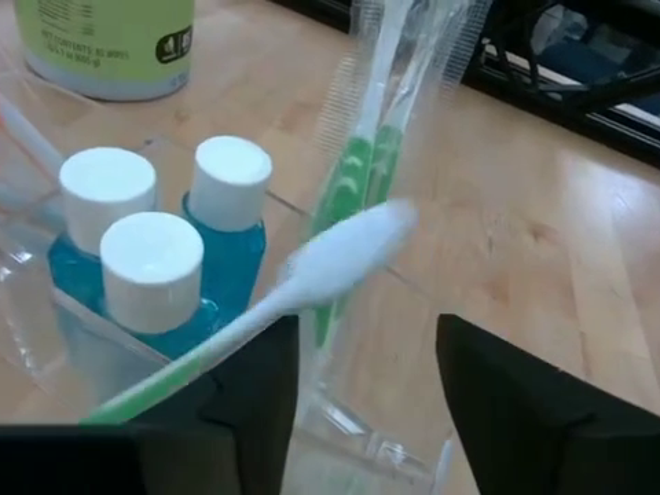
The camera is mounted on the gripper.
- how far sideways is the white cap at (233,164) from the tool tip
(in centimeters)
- Approximately 3.6 cm to the left.
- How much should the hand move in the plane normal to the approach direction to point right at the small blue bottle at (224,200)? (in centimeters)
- The gripper should go 3.8 cm to the left and 2.6 cm up.
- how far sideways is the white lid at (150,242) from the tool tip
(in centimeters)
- Approximately 5.0 cm to the left.
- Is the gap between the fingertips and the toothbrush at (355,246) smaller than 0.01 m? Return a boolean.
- False
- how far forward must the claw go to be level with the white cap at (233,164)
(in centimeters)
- Around 3.1 cm forward.
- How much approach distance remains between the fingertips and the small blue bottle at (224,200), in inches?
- 1.0 in in the pointing direction.
